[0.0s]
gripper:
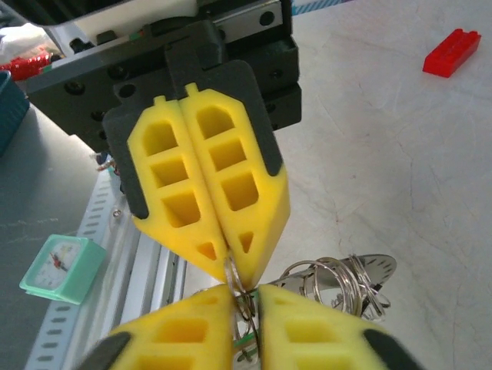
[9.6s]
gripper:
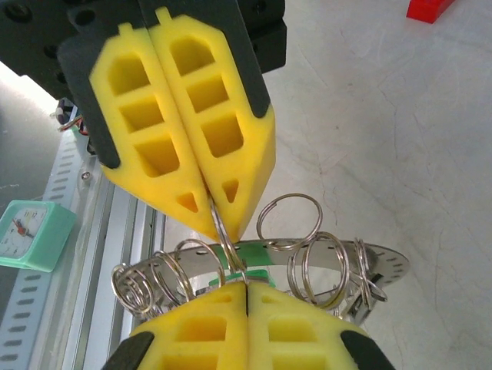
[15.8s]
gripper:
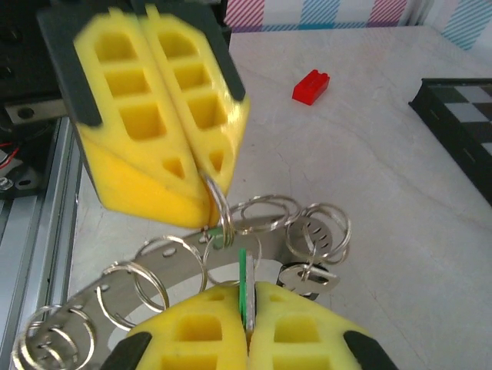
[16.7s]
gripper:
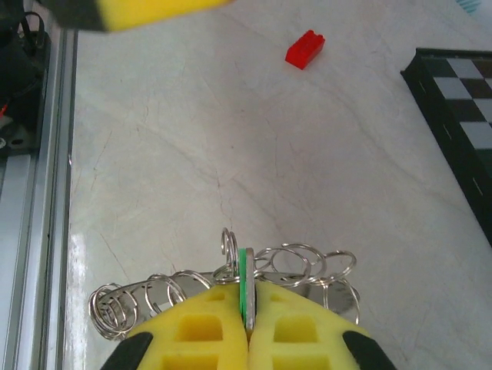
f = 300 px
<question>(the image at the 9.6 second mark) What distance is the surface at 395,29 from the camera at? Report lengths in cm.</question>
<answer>35 centimeters</answer>
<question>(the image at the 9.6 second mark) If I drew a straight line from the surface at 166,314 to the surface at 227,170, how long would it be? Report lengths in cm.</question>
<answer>4 centimeters</answer>
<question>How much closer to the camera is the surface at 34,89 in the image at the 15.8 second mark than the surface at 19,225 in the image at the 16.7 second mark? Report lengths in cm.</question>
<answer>17 centimeters</answer>
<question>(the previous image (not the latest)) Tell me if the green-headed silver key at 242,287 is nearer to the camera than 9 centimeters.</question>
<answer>yes</answer>
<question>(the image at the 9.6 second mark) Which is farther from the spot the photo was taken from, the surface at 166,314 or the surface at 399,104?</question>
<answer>the surface at 399,104</answer>
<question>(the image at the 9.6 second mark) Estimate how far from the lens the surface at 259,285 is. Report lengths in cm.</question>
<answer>9 centimeters</answer>
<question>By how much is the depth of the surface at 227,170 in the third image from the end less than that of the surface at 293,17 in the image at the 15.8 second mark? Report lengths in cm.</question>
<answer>58 centimeters</answer>
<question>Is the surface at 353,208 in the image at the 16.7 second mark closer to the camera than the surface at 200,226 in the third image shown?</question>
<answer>no</answer>
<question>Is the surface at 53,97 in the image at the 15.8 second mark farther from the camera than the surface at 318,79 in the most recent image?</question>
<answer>no</answer>
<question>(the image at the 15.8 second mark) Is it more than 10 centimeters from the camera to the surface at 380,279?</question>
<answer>yes</answer>
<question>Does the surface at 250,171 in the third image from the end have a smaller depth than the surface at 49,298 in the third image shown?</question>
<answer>yes</answer>
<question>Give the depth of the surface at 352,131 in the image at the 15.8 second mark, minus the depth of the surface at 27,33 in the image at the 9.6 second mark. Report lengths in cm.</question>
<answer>32 centimeters</answer>
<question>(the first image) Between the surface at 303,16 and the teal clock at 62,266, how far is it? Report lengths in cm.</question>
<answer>53 centimeters</answer>
